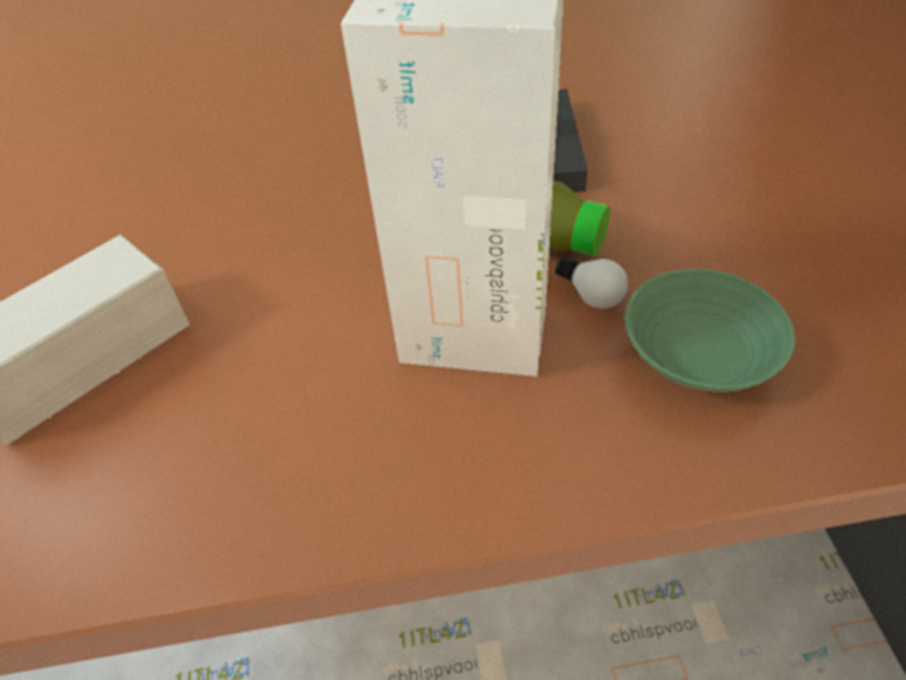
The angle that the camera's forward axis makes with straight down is 42 deg.
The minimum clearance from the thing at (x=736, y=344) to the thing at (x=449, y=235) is 42 millimetres.
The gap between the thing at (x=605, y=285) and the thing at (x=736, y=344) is 9 millimetres.
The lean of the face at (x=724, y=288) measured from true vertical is 35 deg.
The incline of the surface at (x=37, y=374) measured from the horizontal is 90 deg.
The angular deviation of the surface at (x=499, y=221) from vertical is 0 deg.
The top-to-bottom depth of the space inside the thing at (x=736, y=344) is 18 millimetres.
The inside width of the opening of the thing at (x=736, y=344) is 78 millimetres.
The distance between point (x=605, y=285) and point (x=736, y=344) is 75 millimetres.
